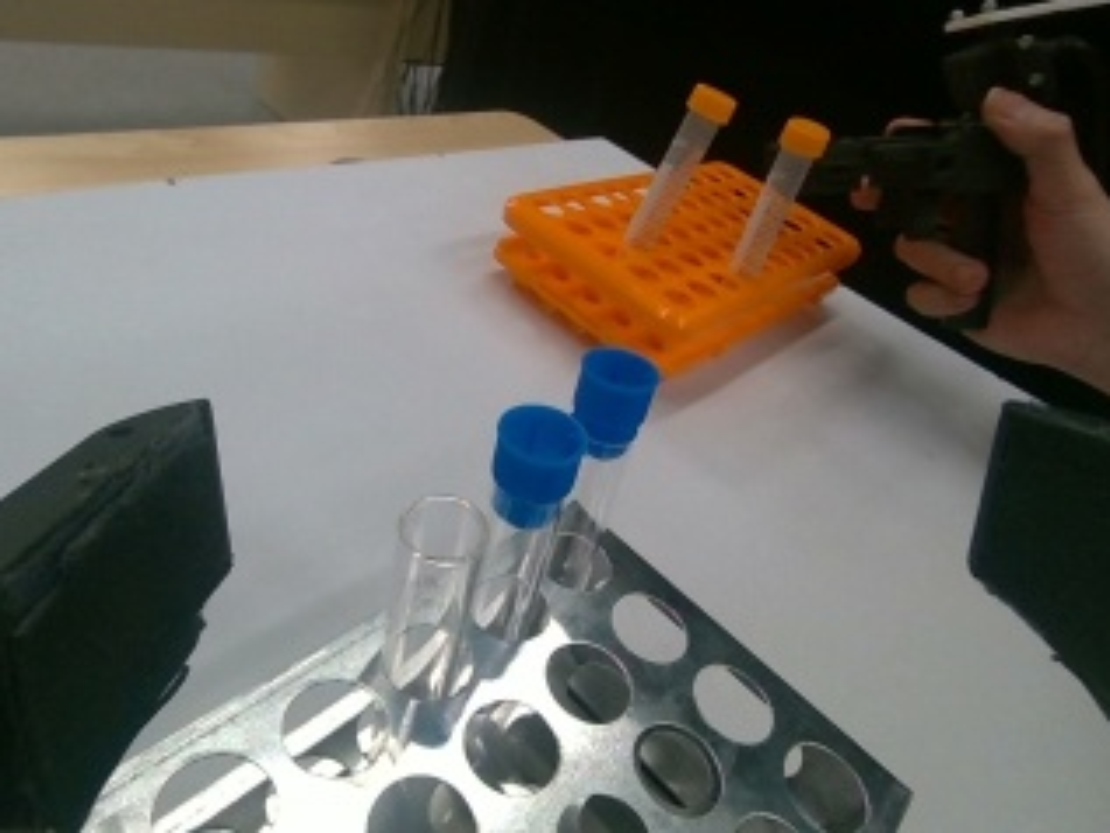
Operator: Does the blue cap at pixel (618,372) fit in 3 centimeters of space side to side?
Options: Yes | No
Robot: Yes
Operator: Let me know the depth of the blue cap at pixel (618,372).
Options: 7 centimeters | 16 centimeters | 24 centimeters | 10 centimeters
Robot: 16 centimeters
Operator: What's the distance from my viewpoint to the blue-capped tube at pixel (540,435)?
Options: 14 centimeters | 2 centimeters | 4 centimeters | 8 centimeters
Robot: 14 centimeters
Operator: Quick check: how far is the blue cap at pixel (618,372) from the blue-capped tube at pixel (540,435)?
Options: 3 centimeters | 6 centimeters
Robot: 3 centimeters
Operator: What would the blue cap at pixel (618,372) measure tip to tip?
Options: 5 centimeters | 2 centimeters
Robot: 2 centimeters
